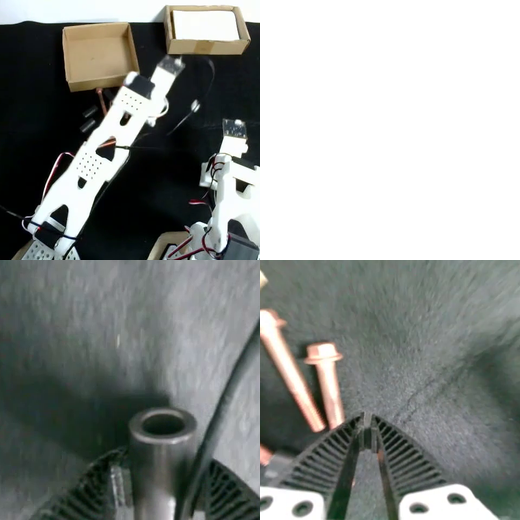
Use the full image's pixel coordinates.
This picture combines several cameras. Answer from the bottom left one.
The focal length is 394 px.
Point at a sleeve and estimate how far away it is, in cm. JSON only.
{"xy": [156, 491], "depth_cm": 11.1}
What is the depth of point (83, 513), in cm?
9.6
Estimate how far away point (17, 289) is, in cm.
11.7
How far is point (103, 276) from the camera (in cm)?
11.6
